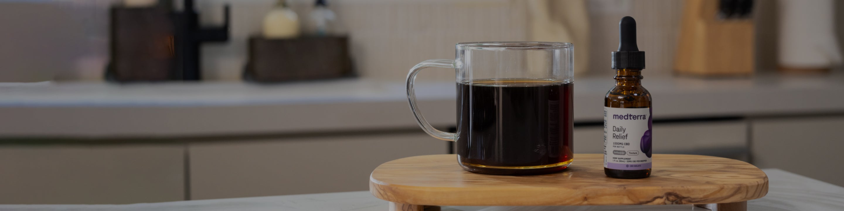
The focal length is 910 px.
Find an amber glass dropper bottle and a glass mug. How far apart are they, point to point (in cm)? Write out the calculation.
Amber glass dropper bottle: at (627, 111), depth ~ 59.5 cm
Glass mug: at (508, 106), depth ~ 62.5 cm
Gap across the image ~ 7.5 cm
Depth gap = 62.5 - 59.5 = 3.0 cm
Straight-line distance = sqrt(gap across the image**2 + depth gap**2) = sqrt(7.5**2 + 3.0**2) = 8.1 cm
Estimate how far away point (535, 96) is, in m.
0.62
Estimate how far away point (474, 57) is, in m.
0.64
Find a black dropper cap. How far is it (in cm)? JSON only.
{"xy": [628, 47], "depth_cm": 60.1}
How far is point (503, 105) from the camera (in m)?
0.62
